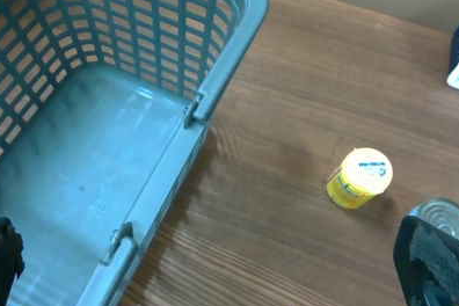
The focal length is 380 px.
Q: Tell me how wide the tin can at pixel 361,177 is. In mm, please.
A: About 53 mm.
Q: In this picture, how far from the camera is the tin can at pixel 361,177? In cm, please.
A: About 44.4 cm.
